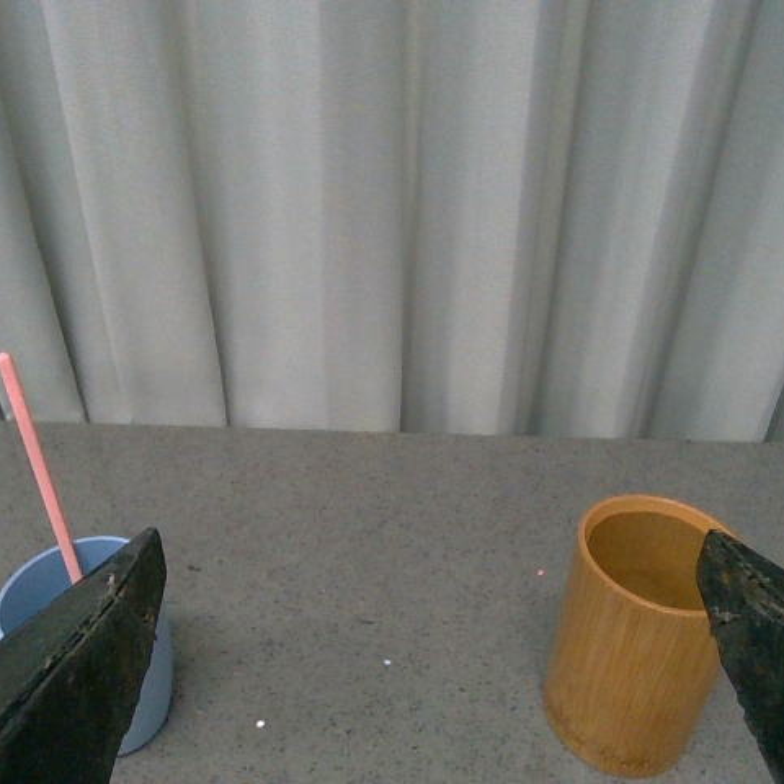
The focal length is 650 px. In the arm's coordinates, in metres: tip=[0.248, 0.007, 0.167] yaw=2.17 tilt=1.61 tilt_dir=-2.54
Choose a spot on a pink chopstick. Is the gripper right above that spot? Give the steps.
Pink chopstick: at (7, 366)
Spot straight below the gripper: below the image
Offset right in the image: about -0.181 m
Offset up in the image: about 0.199 m
Image right, in the arm's axes = (cos(yaw), sin(yaw)) = (cos(2.17), sin(2.17)) = (-0.564, 0.826)
Image up, in the arm's axes = (-sin(yaw), cos(yaw)) = (-0.826, -0.564)
Move = offset right * image right + offset up * image up = -0.181 * (-0.564, 0.826) + 0.199 * (-0.826, -0.564) = (-0.062, -0.262) m
New position = tip + move = (0.248, 0.007) + (-0.062, -0.262) = (0.186, -0.255) m
Distance to move = sqrt((-0.062)^2 + (-0.262)^2) = 0.269 m
Lined up (within 0.02 m)? 0.269 >= 0.02, so no
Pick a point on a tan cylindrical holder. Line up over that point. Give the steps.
Tan cylindrical holder: at (634, 665)
Spot straight below the gripper: below the image
Offset right in the image: about 0.115 m
Offset up in the image: about 0.138 m
Image right, in the arm's axes = (cos(yaw), sin(yaw)) = (cos(2.17), sin(2.17)) = (-0.564, 0.826)
Image up, in the arm's axes = (-sin(yaw), cos(yaw)) = (-0.826, -0.564)
Move = offset right * image right + offset up * image up = 0.115 * (-0.564, 0.826) + 0.138 * (-0.826, -0.564) = (-0.179, 0.017) m
New position = tip + move = (0.248, 0.007) + (-0.179, 0.017) = (0.069, 0.024) m
Distance to move = sqrt((-0.179)^2 + 0.017^2) = 0.180 m
Lined up already (within 0.02 m)? 0.180 >= 0.02, so no
